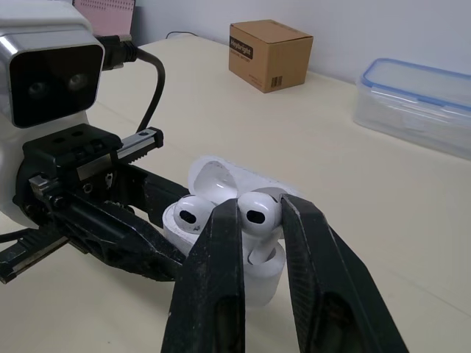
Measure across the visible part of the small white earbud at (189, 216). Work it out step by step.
Real size ≈ 1.4 cm
Edge pixels: (183, 229), (199, 197)
Size in the image = √((199 - 183)² + (229 - 197)²) = 36 px
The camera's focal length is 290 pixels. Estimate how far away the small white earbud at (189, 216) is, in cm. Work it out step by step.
Distance = focal length × real size / size in the image = 290 × 1.4 / 36 = 11.3 cm
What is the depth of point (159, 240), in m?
0.11
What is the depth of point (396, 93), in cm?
40.8
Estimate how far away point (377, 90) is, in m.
0.42
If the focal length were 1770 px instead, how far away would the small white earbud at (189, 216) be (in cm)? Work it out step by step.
Distance = focal length × real size / size in the image = 1770 × 1.4 / 36 = 68.8 cm
